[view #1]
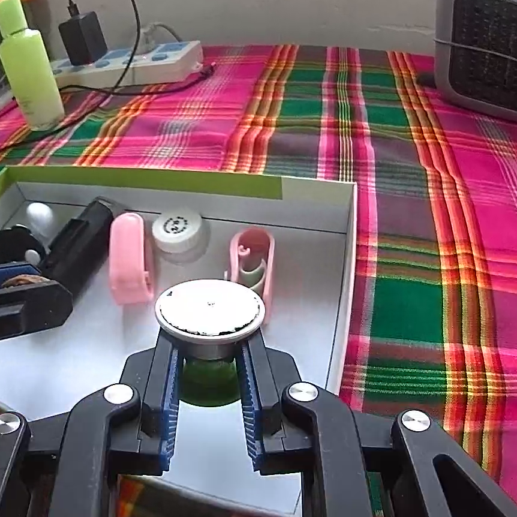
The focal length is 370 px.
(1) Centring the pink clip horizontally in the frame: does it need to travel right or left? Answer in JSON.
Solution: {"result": "right"}
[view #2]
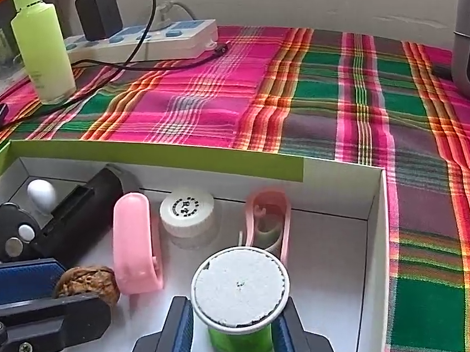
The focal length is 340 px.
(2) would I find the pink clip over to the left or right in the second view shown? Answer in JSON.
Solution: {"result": "left"}
